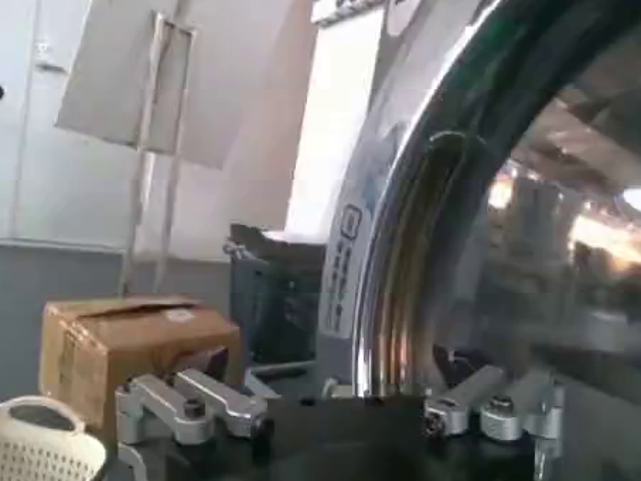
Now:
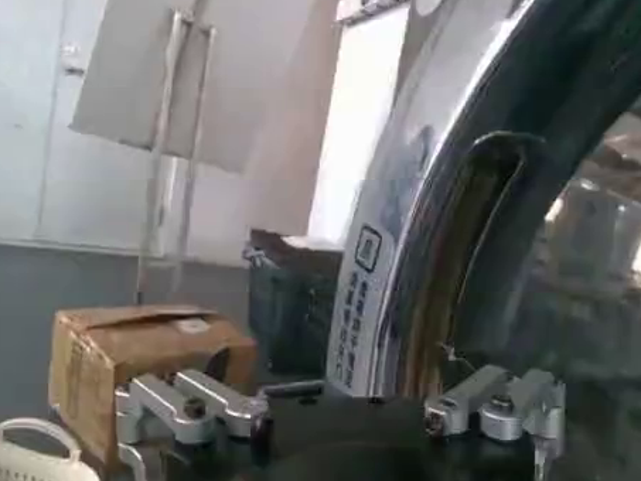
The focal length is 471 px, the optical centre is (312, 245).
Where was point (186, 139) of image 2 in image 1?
[168, 136]
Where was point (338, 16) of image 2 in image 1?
[314, 17]
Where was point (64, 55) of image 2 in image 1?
[37, 53]
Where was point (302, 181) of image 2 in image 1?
[279, 179]
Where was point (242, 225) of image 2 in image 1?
[222, 221]
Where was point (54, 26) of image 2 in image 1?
[28, 22]
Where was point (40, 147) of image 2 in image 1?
[15, 145]
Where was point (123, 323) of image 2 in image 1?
[113, 313]
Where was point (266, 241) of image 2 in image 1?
[246, 235]
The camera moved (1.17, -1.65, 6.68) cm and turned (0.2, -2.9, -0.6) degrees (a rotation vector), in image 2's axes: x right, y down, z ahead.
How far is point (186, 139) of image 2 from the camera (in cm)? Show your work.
Match in image 1: (168, 136)
Lens distortion: small
With the camera's turn undone = (168, 136) rotated by (-0.2, 2.9, 0.6) degrees = (195, 138)
Shift in x = 195 − 186 = 9 px, too small to triangulate
Estimated depth ≈ 147.2 cm
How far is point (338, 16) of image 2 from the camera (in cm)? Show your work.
Match in image 1: (314, 17)
Lens distortion: small
With the camera's turn undone = (314, 17) rotated by (-0.2, 2.9, 0.6) degrees = (340, 19)
Shift in y = 19 − 16 = 3 px, too small to triangulate
Estimated depth ≈ 217.1 cm
